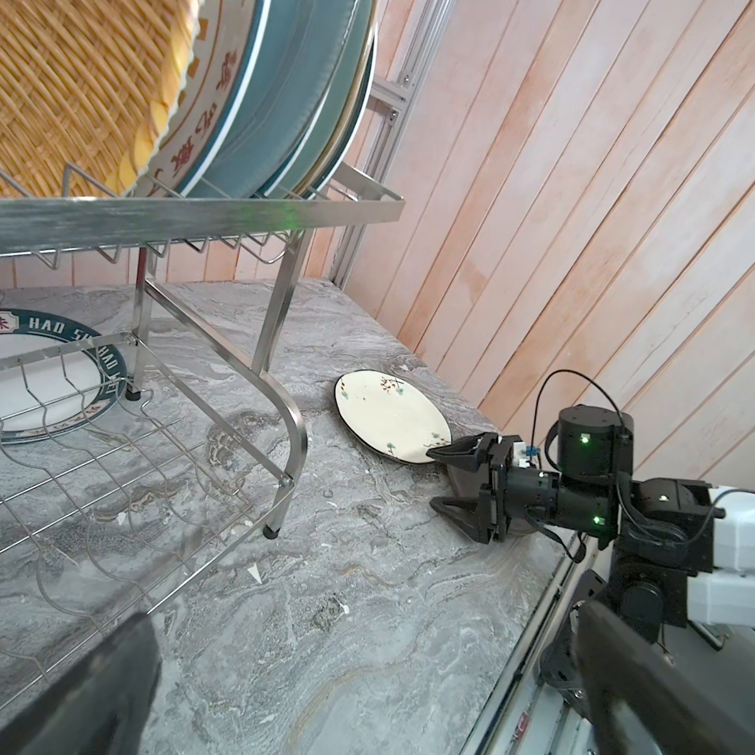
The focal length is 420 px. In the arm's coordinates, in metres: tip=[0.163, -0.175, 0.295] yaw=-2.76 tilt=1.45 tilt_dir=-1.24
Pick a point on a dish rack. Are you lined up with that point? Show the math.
Dish rack: pixel (87, 222)
Spot straight below the gripper: below the picture
Offset right in the picture ≈ -0.088 m
Offset up in the picture ≈ 0.060 m
Picture right, in the arm's axes = (cos(yaw), sin(yaw)) = (cos(-2.76), sin(-2.76)) = (-0.928, -0.372)
Picture up, in the arm's axes = (-sin(yaw), cos(yaw)) = (0.372, -0.928)
Move = offset right × picture right + offset up × picture up = -0.088 × (-0.928, -0.372) + 0.060 × (0.372, -0.928) = (0.104, -0.023) m
New position = tip + move = (0.163, -0.175) + (0.104, -0.023) = (0.267, -0.198) m
Length of the move = √(0.104² + (-0.023)²) = 0.107 m
Lined up (within 0.02 m)? 0.107 ≥ 0.02, so no
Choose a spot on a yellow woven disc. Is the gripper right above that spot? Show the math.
Yellow woven disc: pixel (35, 85)
Spot straight below the gripper: below the picture
Offset right in the picture ≈ -0.165 m
Offset up in the picture ≈ 0.173 m
Picture right, in the arm's axes = (cos(yaw), sin(yaw)) = (cos(-2.76), sin(-2.76)) = (-0.928, -0.372)
Picture up, in the arm's axes = (-sin(yaw), cos(yaw)) = (0.372, -0.928)
Move = offset right × picture right + offset up × picture up = -0.165 × (-0.928, -0.372) + 0.173 × (0.372, -0.928) = (0.217, -0.099) m
New position = tip + move = (0.163, -0.175) + (0.217, -0.099) = (0.380, -0.274) m
Length of the move = √(0.217² + (-0.099)²) = 0.239 m
Lined up (within 0.02 m)? 0.239 ≥ 0.02, so no
